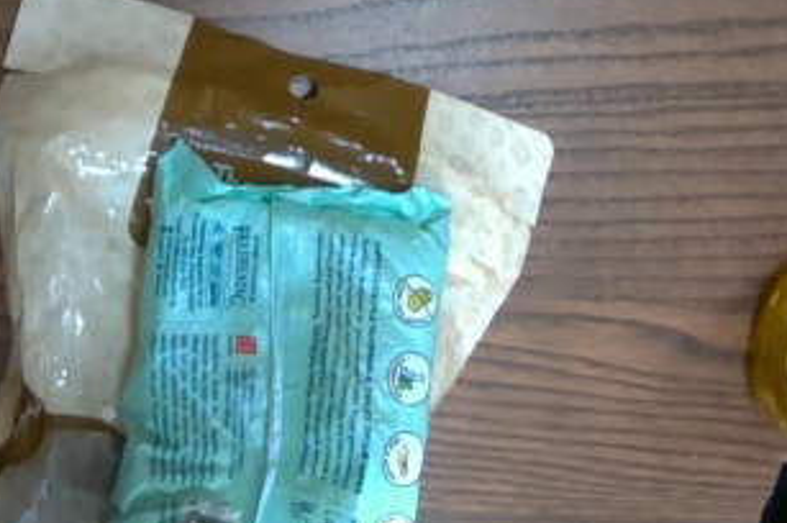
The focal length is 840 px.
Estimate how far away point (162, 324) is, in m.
0.200
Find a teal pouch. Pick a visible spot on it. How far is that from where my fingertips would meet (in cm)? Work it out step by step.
Where the fingertips would meet: at (342, 499), depth ≈ 9.5 cm
Teal pouch: at (288, 308), depth ≈ 20.0 cm
Ahead = object depth − fingertip depth = 20.0 − 9.5 = 10.5 cm
Right of the fingertips ≈ -1.4 cm
Down from the fingertips ≈ -0.9 cm
Total distance = √(ahead² + right² + down²) = √(10.5² + (-1.4)² + (-0.9)²) = 10.6 cm
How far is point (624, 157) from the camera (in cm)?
25.7
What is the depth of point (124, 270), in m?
0.210
